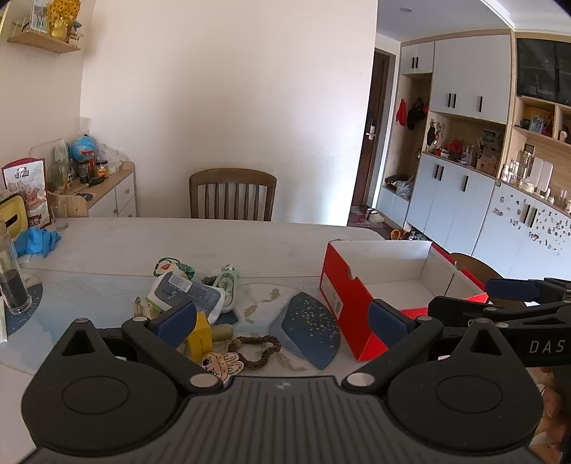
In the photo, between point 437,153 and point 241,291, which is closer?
point 241,291

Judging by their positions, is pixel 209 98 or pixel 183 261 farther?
pixel 209 98

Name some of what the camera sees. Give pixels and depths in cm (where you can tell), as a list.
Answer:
- hand-shaped tag (222, 363): 31.6 cm
- glass jar (13, 286)
- red shoebox (352, 303): 40.4 cm
- brown braided ring (259, 352)
- blue-white packet (186, 296)
- yellow box (199, 336)

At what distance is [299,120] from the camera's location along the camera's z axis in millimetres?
1319

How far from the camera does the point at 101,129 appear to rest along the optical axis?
42.62 inches

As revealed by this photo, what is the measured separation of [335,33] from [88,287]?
1551mm

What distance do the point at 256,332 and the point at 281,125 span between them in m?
1.168

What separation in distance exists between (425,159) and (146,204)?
2474mm

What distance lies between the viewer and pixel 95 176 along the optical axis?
99.1cm

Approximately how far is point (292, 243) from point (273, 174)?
806mm

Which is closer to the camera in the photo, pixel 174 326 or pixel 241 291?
pixel 174 326

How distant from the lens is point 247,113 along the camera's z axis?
124.6cm

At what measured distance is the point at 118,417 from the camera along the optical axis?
0.040 m

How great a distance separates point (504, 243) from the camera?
1479mm

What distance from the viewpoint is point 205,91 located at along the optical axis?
114.5 centimetres

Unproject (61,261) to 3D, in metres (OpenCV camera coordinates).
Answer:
(-0.536, 0.055, 0.477)

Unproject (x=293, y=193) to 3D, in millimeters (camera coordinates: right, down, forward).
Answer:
(53, -256, 1500)

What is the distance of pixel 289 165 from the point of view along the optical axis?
4.668 feet
